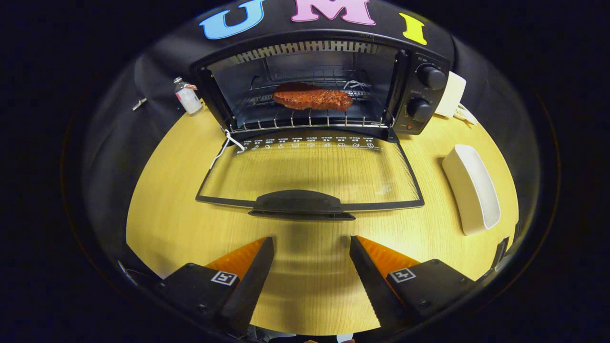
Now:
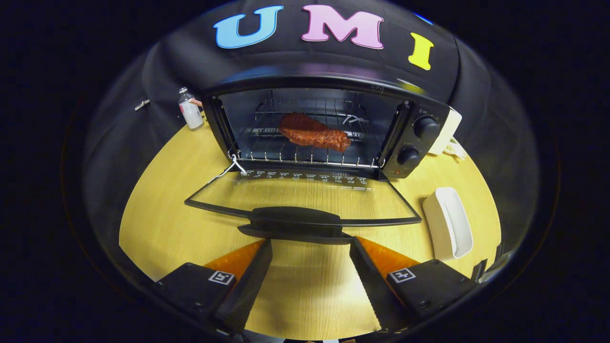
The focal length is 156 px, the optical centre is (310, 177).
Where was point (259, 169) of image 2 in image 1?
[257, 138]
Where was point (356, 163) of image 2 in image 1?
[361, 122]
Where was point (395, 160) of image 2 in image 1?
[404, 111]
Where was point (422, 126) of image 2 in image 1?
[426, 73]
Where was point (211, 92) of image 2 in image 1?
[200, 64]
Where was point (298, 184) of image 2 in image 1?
[299, 151]
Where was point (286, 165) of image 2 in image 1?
[284, 130]
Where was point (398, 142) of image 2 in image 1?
[404, 92]
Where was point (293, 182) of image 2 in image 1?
[293, 149]
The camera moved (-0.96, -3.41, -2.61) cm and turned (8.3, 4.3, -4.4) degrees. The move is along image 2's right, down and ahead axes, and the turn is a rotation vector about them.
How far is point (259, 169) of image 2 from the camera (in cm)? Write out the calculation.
In image 1: (257, 138)
Lens distortion: too large to triangulate
Depth ≈ 28.8 cm
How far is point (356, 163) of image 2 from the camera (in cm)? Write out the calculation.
In image 1: (361, 122)
Lens distortion: too large to triangulate
Depth ≈ 26.1 cm
